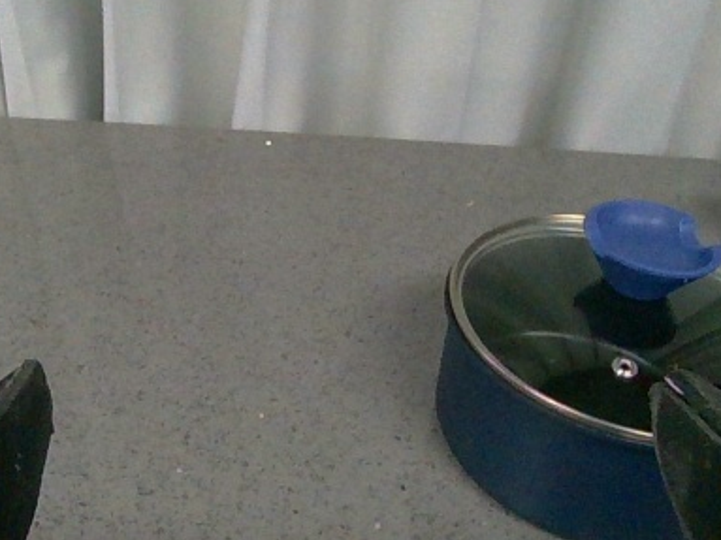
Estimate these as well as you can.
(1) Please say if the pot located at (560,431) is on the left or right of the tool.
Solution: Right.
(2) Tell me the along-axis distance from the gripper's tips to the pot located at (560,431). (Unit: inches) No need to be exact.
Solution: 6 in.
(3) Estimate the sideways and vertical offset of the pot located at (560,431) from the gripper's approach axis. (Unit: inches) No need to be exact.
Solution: Right 4 in, down 6 in.
